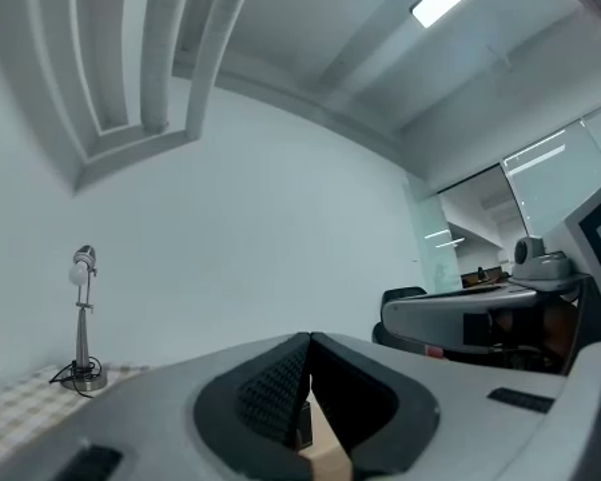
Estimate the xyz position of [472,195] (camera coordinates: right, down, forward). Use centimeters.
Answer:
(407.3, -104.7, 382.4)

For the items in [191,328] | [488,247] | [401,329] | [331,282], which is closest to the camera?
[401,329]

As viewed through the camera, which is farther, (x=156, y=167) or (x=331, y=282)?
(x=331, y=282)

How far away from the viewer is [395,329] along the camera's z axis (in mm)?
130

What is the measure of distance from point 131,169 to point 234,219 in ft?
1.855

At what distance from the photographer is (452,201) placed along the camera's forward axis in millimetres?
3130

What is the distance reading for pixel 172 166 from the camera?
87.1cm

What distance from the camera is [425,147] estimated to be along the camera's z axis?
241.2 cm

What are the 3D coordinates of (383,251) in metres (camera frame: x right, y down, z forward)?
(0.640, 0.089, 1.472)

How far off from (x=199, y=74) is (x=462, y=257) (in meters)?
6.926

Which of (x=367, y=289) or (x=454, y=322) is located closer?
(x=454, y=322)

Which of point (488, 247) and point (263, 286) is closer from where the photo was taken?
point (263, 286)

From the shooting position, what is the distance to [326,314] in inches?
41.85

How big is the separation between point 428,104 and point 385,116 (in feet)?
2.045

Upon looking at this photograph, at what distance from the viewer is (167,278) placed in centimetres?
74.1

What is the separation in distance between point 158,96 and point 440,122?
3.107 metres

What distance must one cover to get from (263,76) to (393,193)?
169.0cm

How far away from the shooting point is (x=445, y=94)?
1.894 m

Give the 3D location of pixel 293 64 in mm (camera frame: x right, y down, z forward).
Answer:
(-90, -1849, 1704)

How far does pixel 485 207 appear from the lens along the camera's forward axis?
4.237m

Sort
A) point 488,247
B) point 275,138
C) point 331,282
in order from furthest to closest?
point 488,247
point 275,138
point 331,282

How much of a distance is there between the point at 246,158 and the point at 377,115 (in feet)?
7.447

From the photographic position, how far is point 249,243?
3.170ft
